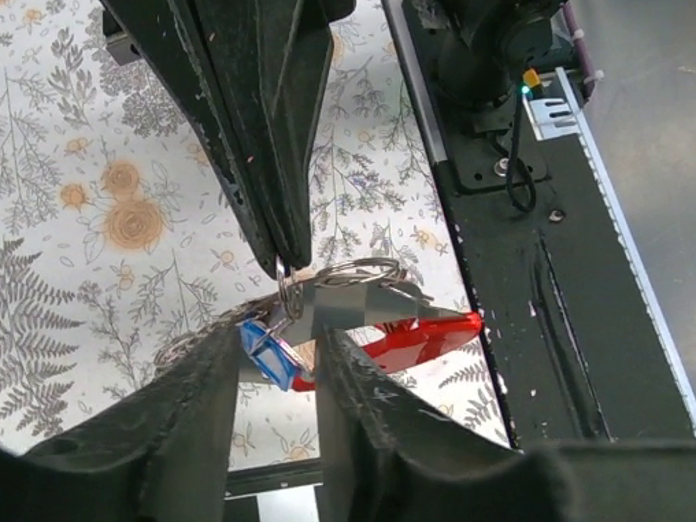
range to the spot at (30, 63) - 0.478 metres.
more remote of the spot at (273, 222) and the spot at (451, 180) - The spot at (451, 180).
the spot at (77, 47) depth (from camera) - 0.488 metres.
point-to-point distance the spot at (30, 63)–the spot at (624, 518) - 0.562 metres.
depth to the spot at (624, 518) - 0.032 metres.
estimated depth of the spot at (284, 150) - 0.145 metres.
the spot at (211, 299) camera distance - 0.422 metres.
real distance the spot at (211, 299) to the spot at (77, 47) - 0.262 metres.
